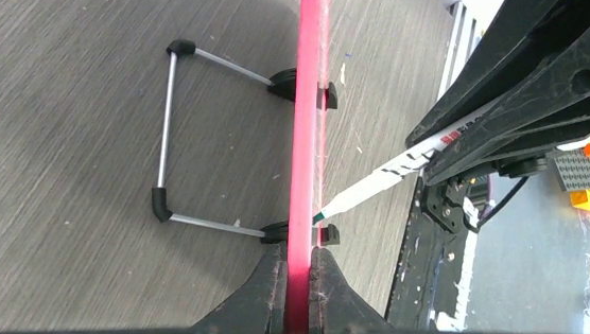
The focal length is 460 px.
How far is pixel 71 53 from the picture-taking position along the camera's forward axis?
337mm

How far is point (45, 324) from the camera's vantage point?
27.6cm

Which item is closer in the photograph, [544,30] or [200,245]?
[544,30]

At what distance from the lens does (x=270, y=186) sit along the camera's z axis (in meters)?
0.416

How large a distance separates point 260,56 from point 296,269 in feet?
1.183

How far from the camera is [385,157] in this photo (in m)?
0.533

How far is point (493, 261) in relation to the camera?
62.1cm

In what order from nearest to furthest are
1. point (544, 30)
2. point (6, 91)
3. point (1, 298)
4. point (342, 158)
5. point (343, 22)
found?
point (544, 30)
point (1, 298)
point (6, 91)
point (342, 158)
point (343, 22)

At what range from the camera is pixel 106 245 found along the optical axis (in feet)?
1.026

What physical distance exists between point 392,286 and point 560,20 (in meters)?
0.360

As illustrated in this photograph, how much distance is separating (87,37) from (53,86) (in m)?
0.049

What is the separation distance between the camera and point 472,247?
0.595 m

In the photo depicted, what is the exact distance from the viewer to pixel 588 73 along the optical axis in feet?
0.511

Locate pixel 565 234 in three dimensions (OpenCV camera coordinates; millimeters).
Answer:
(485, 122, 802)

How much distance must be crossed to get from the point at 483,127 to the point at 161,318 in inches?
9.90

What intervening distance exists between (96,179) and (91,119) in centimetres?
4.5

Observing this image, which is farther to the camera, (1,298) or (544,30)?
(1,298)

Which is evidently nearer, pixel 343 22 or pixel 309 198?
pixel 309 198

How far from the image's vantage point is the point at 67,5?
1.133 feet

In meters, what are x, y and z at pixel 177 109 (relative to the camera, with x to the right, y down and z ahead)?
(-0.095, -0.046, 0.379)

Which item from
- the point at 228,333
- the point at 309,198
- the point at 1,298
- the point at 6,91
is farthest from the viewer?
the point at 6,91

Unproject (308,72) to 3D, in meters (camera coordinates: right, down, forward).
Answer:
(0.004, -0.029, 0.145)
